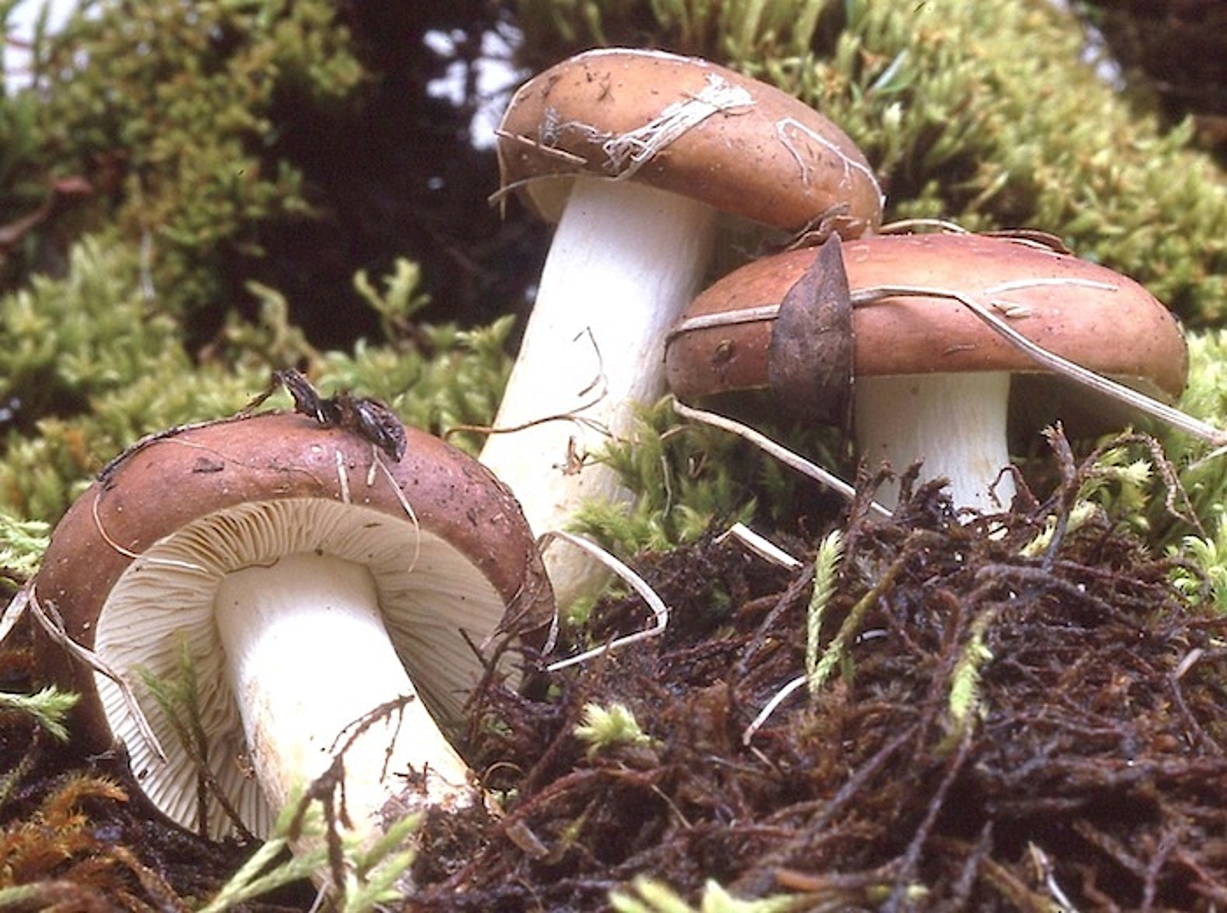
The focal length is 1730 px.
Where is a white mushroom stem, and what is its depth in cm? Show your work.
Position in the image: (593, 353)
Opposite edges: (558, 601), (645, 188)
Span in the image = √((645 − 558)² + (601 − 188)²) = 422 px
Real span ≈ 7.9 cm
Distance = focal length × real span ÷ span in the image = 1730 × 7.9 ÷ 422 = 32.4 cm
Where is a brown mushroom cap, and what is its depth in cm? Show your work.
Position in the image: (288, 481)
Opposite edges: (53, 540), (526, 530)
Span in the image = √((526 − 53)² + (540 − 530)²) = 473 px
Real span ≈ 7.1 cm
Distance = focal length × real span ÷ span in the image = 1730 × 7.1 ÷ 473 = 26.0 cm
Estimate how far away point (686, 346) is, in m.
0.29
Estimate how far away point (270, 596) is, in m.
0.27
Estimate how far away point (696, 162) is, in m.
0.30
